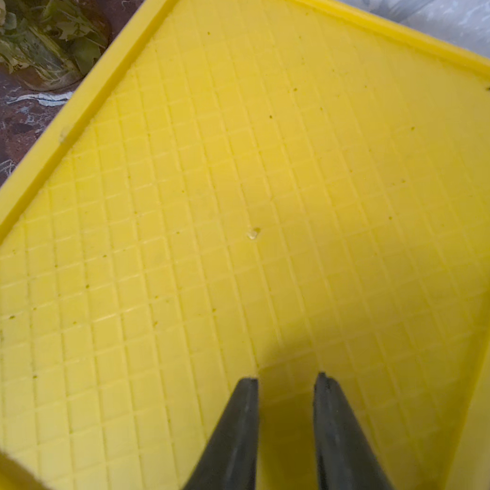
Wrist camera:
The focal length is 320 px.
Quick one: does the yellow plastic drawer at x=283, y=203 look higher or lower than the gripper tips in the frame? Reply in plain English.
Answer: In the frame, the yellow plastic drawer at x=283, y=203 appears higher than the gripper tips.
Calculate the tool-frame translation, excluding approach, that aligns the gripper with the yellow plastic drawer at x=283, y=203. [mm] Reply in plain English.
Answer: To center the yellow plastic drawer at x=283, y=203 on the tool axis, the gripper moves 1 millimeter left and 36 millimeters up.
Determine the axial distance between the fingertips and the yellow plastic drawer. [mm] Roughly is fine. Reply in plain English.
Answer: Depth-wise, along the approach, the yellow plastic drawer lies in front of the fingers by 47 millimeters.
